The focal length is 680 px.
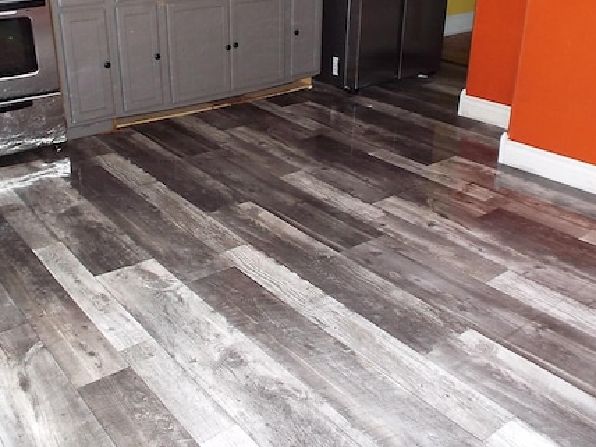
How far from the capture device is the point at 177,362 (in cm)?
207

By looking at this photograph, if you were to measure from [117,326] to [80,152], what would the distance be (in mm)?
1624

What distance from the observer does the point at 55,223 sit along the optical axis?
2839mm

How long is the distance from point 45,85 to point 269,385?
86.6 inches

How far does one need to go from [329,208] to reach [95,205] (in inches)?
40.9

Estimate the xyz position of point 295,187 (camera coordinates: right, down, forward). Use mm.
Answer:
(-11, -173, 3236)

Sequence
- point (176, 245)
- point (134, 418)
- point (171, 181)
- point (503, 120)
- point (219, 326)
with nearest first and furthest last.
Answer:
point (134, 418)
point (219, 326)
point (176, 245)
point (171, 181)
point (503, 120)

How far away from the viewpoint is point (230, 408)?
1906mm

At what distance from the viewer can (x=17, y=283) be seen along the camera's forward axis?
7.95 feet

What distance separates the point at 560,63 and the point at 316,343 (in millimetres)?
1913

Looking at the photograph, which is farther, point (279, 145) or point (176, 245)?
point (279, 145)

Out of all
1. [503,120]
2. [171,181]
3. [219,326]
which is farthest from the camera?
[503,120]

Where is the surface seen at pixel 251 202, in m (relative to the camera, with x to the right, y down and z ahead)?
(-0.21, -0.10, 3.08)

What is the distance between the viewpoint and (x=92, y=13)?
3.49 metres

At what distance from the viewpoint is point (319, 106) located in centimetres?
434

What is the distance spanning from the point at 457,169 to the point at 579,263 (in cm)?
96

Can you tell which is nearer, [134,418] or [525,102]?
[134,418]

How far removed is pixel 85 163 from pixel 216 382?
1.82 meters

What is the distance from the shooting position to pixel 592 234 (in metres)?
2.87

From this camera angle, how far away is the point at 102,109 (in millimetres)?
3721

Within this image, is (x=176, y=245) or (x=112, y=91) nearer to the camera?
(x=176, y=245)

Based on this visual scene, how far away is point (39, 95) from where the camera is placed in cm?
341

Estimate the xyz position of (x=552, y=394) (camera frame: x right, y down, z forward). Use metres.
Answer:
(0.72, 0.48, 2.00)
